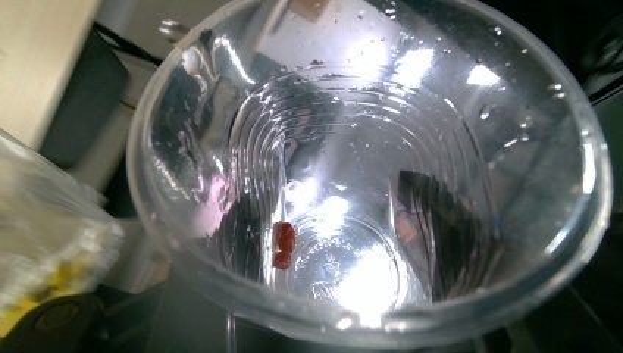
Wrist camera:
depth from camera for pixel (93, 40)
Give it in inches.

That's 32.5 in.

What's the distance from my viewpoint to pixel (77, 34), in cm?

It's 35.5 cm away.

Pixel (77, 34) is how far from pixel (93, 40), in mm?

I get 596 mm.

